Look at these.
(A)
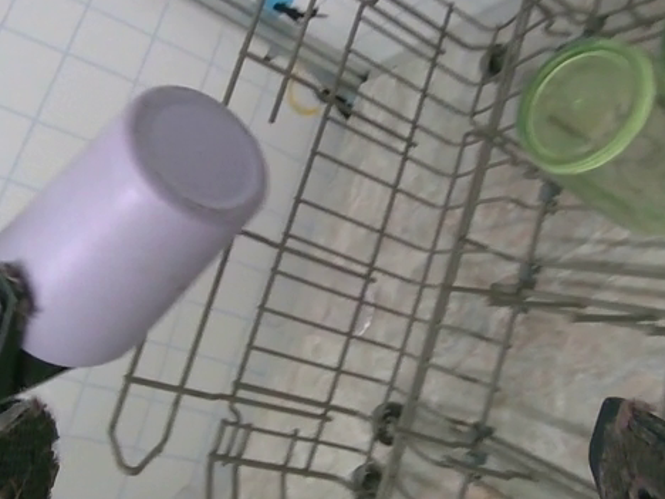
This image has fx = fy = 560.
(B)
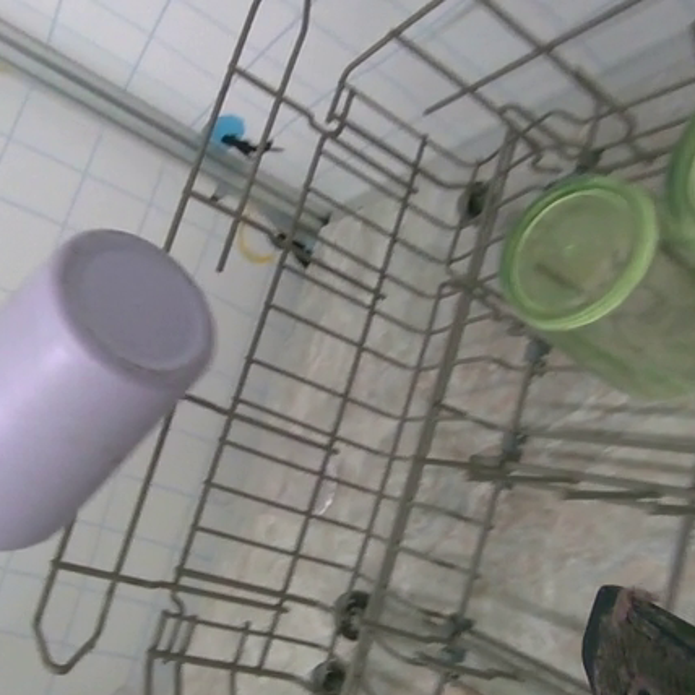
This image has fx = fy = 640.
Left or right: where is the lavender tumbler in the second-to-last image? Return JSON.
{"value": "left"}
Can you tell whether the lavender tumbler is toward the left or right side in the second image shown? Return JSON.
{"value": "left"}
